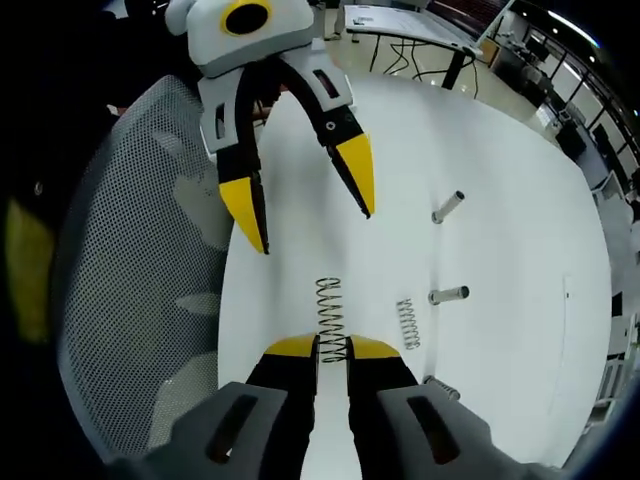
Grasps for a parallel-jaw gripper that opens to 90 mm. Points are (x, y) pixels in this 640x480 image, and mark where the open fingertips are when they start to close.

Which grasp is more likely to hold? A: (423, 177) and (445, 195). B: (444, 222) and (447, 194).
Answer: B

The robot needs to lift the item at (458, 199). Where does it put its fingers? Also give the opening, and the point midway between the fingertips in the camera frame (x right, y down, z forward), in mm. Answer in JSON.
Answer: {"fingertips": [[437, 197], [456, 219]], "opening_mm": 34, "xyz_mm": [135, -41, 211]}

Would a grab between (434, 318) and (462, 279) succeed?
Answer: Yes

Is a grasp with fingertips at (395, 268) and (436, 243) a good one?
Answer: No

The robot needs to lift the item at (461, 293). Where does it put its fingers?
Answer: [[436, 307], [456, 284]]

